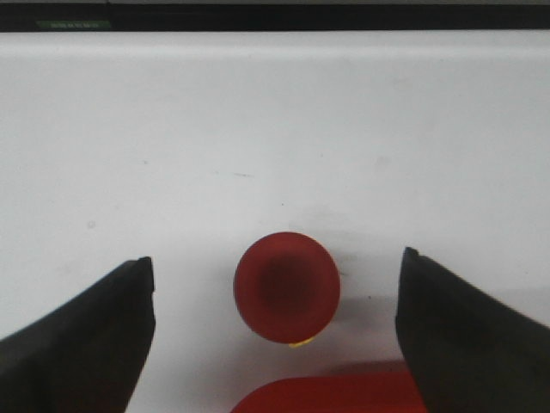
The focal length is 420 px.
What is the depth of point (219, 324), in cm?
20.8
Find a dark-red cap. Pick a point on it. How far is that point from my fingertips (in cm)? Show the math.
Where the fingertips would meet: pixel (274, 309), depth ~ 11.6 cm
Dark-red cap: pixel (287, 286), depth ~ 14.4 cm
Forward = object depth - fingertip depth = 14.4 - 11.6 = 2.8 cm
Right of the fingertips ~ 0.4 cm
Down from the fingertips ~ 0.0 cm
Distance = sqrt(forward**2 + right**2 + down**2) = sqrt(2.8**2 + 0.4**2 + 0.0**2) = 2.8 cm
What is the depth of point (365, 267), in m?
0.219
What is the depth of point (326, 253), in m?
0.149
